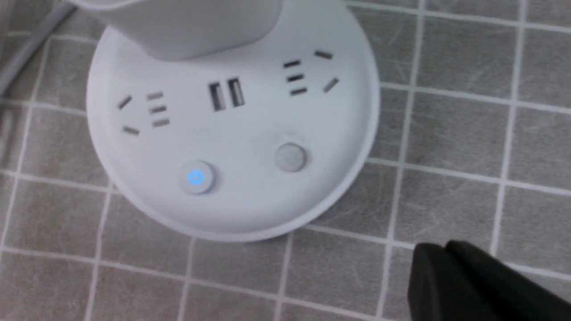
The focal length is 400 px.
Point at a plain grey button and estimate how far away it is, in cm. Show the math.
Pixel: (290, 156)
Edge pixels: (275, 157), (306, 157)
Size in pixels = 306 - 275 = 31 px
Actual size ≈ 1.3 cm
Distance = focal length × actual size / size in pixels = 400 × 1.3 / 31 = 16.8 cm
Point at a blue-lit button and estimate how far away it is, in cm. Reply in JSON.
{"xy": [196, 178], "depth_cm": 17.3}
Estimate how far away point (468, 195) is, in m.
0.194
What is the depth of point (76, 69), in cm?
20.8
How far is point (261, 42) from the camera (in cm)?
17.7
